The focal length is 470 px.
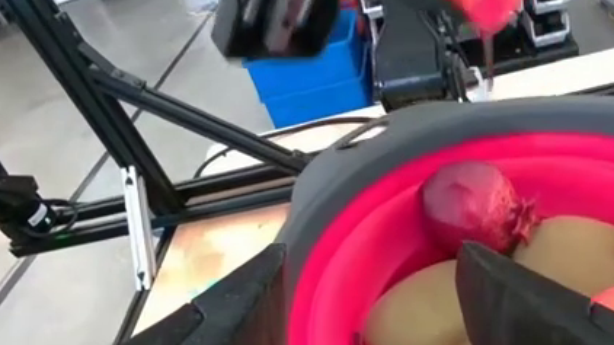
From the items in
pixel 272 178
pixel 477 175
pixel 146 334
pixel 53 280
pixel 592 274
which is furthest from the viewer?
pixel 53 280

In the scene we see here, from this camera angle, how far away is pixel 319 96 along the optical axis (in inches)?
86.33

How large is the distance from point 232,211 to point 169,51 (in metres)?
3.60

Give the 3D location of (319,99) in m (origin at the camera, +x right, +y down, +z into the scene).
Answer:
(0.061, -0.339, 2.204)

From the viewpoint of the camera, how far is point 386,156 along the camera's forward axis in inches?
9.00

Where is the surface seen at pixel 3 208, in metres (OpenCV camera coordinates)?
(-0.424, 0.051, 0.667)

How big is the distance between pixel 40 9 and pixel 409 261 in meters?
0.46

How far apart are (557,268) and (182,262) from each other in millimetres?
480

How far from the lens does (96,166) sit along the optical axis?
2935 mm

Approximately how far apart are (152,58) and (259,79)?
2.06 m

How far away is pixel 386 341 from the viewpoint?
0.18 meters

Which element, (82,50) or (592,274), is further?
(82,50)

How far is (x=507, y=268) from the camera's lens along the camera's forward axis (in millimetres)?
87

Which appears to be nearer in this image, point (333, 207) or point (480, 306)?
point (480, 306)

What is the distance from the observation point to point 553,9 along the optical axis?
6.387ft

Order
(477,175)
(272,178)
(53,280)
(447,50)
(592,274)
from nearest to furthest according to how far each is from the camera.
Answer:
(592,274), (477,175), (447,50), (272,178), (53,280)

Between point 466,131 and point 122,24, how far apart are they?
5.57 metres

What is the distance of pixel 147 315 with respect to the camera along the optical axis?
1.743ft

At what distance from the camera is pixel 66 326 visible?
6.167 feet

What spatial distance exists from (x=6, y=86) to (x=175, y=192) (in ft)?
17.93

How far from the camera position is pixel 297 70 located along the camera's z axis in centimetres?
213.9

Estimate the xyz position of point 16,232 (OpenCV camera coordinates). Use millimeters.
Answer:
(-419, 86, 688)

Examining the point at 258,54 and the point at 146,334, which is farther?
the point at 258,54
